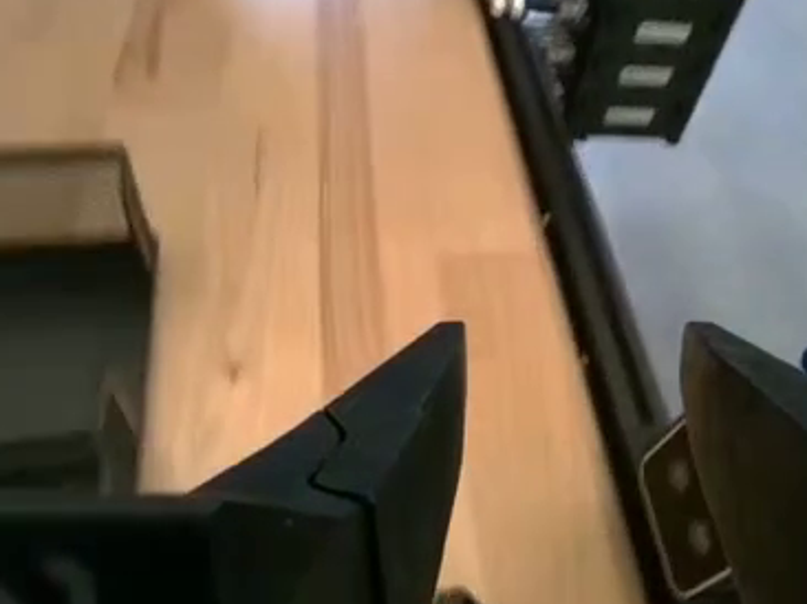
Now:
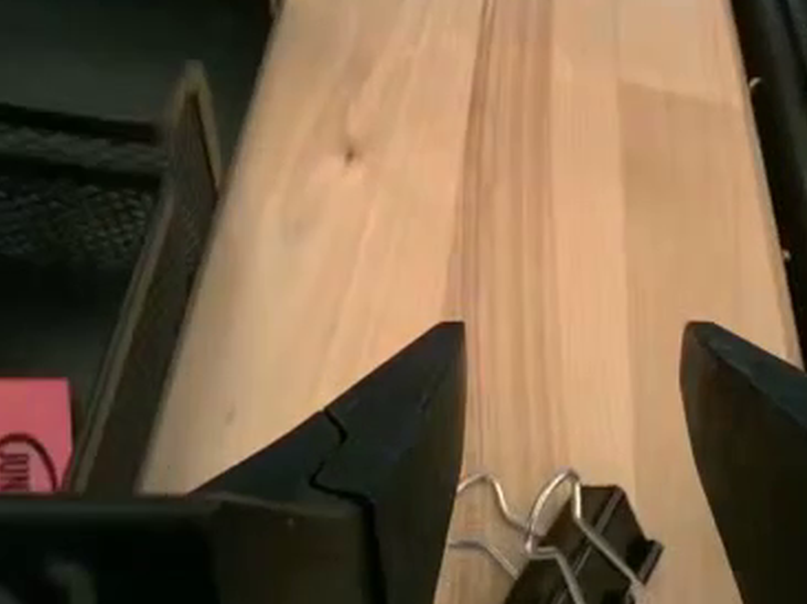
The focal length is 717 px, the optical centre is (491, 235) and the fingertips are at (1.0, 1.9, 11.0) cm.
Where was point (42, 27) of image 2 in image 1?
out of view
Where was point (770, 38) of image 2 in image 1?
[551, 179]
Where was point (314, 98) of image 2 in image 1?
[197, 334]
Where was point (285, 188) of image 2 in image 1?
[189, 418]
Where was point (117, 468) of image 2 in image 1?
out of view
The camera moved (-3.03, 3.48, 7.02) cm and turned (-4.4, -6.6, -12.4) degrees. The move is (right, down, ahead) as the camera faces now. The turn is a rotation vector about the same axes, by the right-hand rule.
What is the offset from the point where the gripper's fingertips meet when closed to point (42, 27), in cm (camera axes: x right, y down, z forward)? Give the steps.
Same point in image 1: out of view, so can't triangulate
Depth ≈ 19.7 cm
Right of the camera ≈ -12.5 cm
Down from the camera ≈ -5.8 cm
Offset = (right, down, depth) - fingertips = (-12.5, -5.8, 19.7) - (1.0, 1.9, 11.0) = (-13.5, -7.7, 8.7) cm
Between the fingers? no
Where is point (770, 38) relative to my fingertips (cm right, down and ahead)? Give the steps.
Same point in image 1: (551, 179)
Lens distortion: small
Without the rotation = (551, 179) rotated by (4.4, 6.6, 12.4) degrees = (653, 146)
Parallax in x = 653 - 770 = -117 px
Pixels from centre = 653 - 491 = 162 px
Depth = (focal length × move right - pixels from centre × move ahead) / parallax = (717 × (-3.03) - 162 × 7.02) / (-117) = (-2172.51 - 1137.24) / (-117) = -3309.75 / (-117) = 28.3 cm
Right of the camera = (x - centre x) × depth / focal length = (770 - 491) × 28.3 / 717 = 11.0 cm
Down from the camera = (y - centre y) × depth / focal length = (38 - 235) × 28.3 / 717 = -7.8 cm
Offset = (right, down, depth) - fingertips = (11.0, -7.8, 28.3) - (1.0, 1.9, 11.0) = (10.0, -9.7, 17.3) cm
Between the fingers? no
